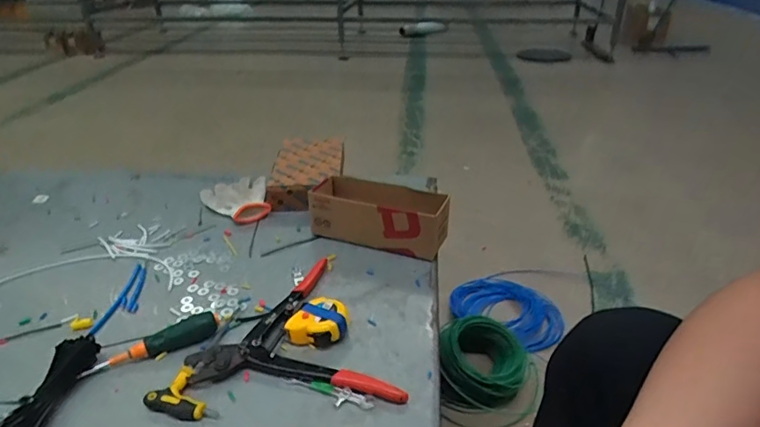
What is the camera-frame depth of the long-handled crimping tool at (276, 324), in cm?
67.3
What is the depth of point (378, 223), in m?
0.81
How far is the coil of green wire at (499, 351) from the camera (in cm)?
110.8
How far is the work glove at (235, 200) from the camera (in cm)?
95.4
